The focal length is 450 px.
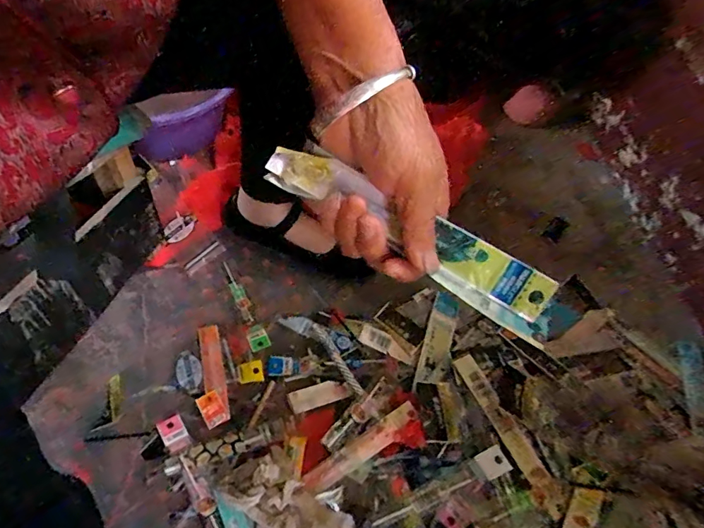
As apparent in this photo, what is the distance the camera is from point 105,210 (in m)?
0.489

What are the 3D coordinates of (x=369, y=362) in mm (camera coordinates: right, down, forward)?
(20, 121, 562)

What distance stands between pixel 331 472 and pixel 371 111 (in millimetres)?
386

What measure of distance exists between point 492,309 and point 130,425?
0.425 m

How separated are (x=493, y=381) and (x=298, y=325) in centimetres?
24.2

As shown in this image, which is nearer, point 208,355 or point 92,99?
point 92,99

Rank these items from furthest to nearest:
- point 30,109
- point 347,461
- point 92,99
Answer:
point 347,461
point 92,99
point 30,109

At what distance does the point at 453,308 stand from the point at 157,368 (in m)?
0.390

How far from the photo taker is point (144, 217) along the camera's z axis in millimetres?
540

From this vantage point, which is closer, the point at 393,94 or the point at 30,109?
the point at 30,109

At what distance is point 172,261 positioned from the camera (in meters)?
0.622

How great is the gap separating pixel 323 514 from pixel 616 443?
13.69 inches

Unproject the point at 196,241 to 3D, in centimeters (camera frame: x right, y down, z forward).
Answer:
(-22.6, -3.3, 63.7)

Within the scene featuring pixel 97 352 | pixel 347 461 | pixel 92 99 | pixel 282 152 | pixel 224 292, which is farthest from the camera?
pixel 224 292

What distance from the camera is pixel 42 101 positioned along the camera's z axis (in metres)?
0.179

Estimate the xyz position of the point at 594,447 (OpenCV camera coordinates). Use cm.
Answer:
(26.7, 20.4, 53.1)

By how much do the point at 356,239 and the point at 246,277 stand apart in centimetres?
40.3

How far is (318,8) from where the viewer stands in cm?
24.2

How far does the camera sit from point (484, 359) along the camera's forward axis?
545mm

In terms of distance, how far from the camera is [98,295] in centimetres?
50.2

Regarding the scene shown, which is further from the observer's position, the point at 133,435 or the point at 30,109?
the point at 133,435

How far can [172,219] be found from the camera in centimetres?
62.1

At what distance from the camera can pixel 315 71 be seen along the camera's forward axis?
25.0 centimetres
